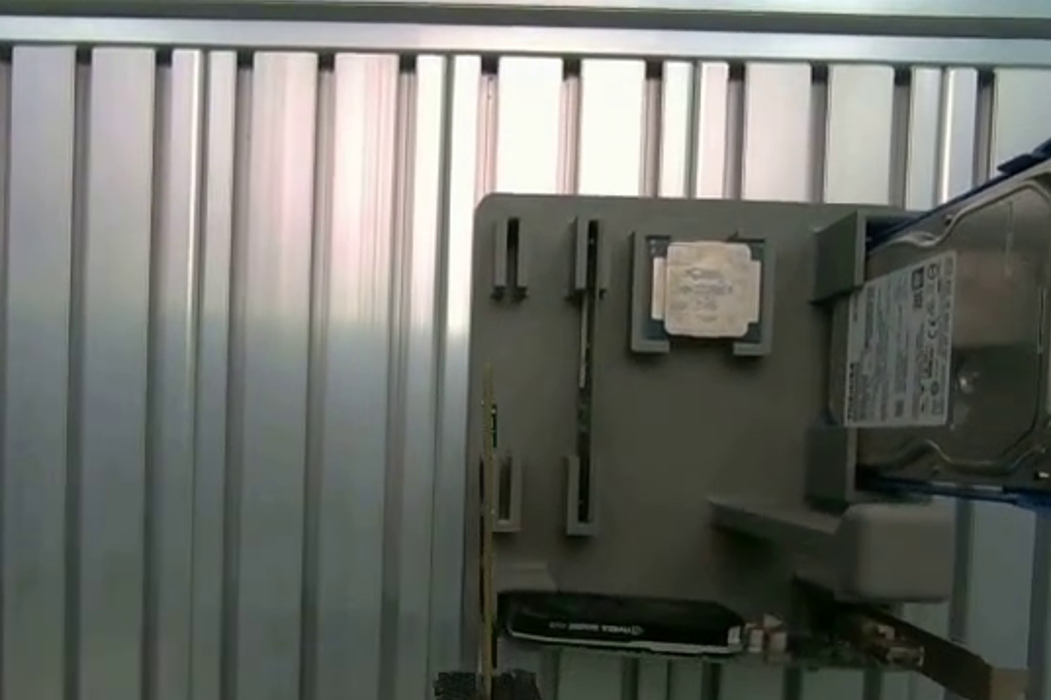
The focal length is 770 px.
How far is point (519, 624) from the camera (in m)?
0.30
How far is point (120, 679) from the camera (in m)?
0.38
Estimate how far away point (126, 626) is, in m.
0.38
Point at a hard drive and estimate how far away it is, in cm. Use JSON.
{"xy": [952, 370], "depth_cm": 26.7}
